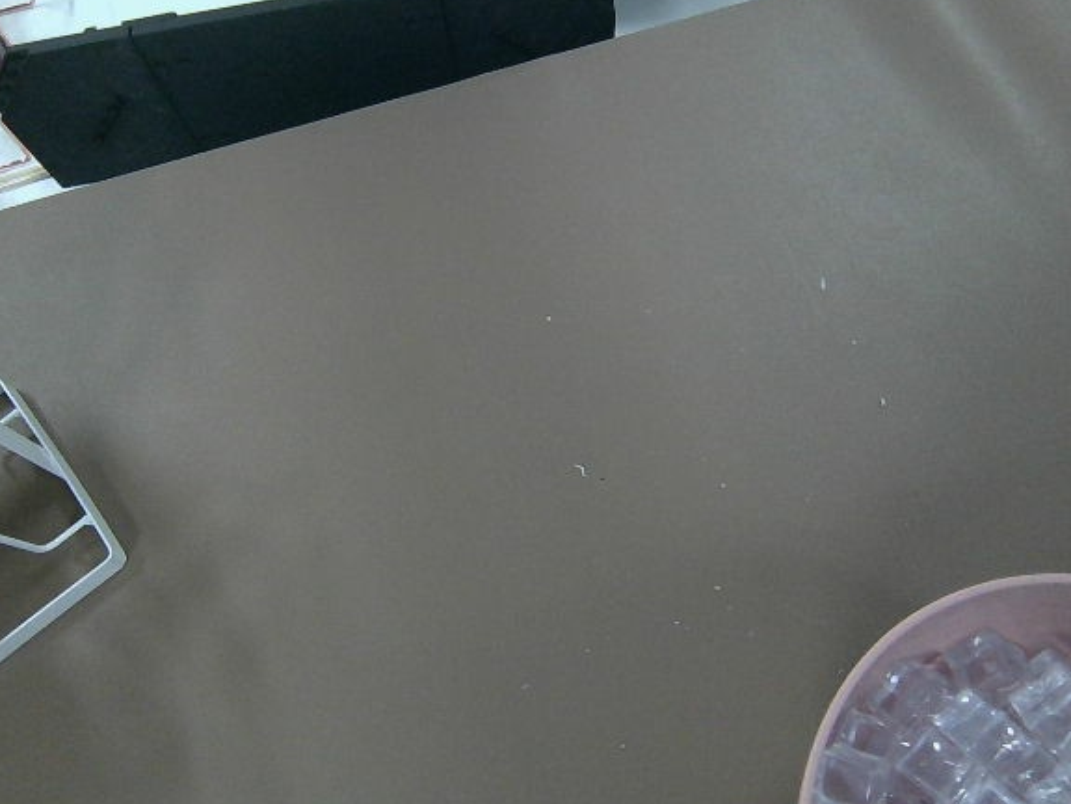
The span of the ice at x=986, y=663 from edge to edge is 1 inch.
